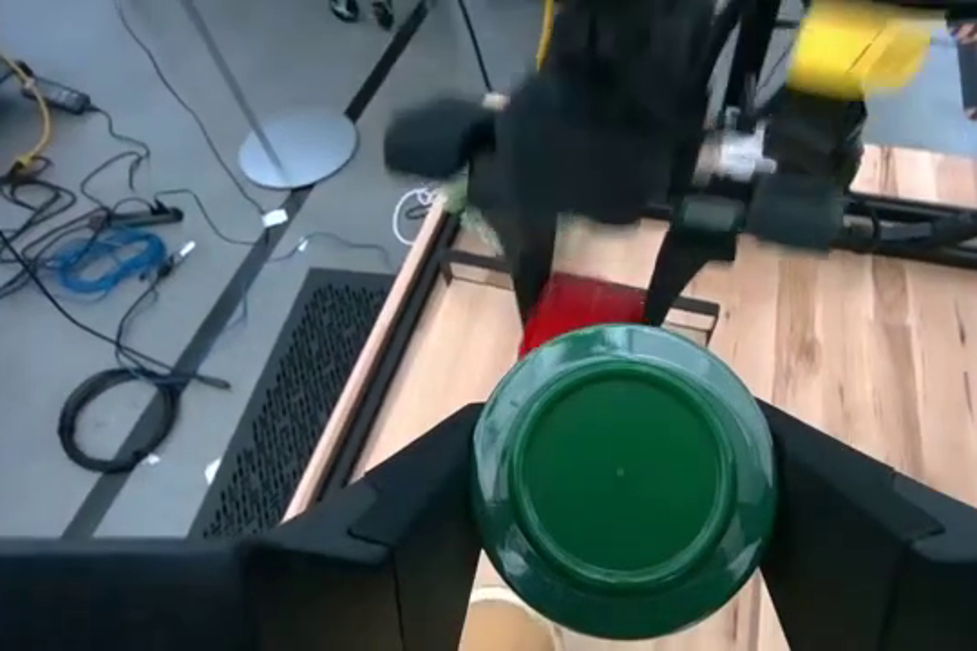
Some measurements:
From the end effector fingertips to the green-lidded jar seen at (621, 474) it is 2.9 cm.
